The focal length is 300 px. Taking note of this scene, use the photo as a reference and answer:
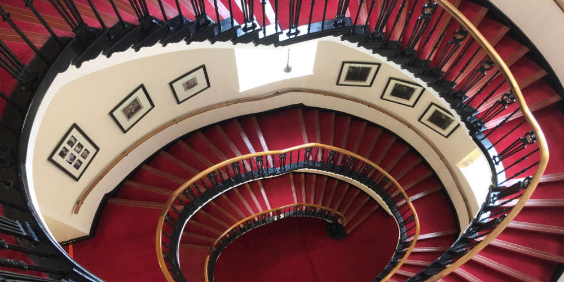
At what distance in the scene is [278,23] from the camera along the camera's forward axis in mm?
4348

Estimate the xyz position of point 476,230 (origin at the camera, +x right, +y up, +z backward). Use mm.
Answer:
(2933, -1358, -4578)

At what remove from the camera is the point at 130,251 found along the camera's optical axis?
5781 millimetres

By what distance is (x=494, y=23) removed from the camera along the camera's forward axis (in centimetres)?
552

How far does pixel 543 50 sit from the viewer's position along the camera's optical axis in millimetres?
5145

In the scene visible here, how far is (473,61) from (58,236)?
7905mm

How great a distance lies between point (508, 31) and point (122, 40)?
6.25 meters

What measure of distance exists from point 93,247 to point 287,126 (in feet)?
16.5

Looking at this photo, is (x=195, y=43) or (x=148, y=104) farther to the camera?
(x=148, y=104)

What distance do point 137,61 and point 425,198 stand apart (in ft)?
24.3

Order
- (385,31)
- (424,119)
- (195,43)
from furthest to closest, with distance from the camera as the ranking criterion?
(424,119)
(385,31)
(195,43)

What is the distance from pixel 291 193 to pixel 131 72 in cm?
462

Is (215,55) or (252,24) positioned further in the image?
(215,55)

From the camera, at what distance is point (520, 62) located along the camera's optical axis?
17.8 ft

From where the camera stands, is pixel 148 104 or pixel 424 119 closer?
pixel 148 104

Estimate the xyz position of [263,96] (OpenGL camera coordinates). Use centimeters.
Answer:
(-48, 113, -771)

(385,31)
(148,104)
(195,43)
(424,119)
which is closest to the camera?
(195,43)

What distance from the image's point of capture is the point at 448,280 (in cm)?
532

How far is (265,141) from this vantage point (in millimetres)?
7770

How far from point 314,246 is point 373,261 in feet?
5.53

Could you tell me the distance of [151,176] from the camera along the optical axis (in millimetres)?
6805

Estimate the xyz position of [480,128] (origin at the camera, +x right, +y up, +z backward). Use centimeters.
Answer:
(320, 20, -488)

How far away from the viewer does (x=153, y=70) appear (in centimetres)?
562
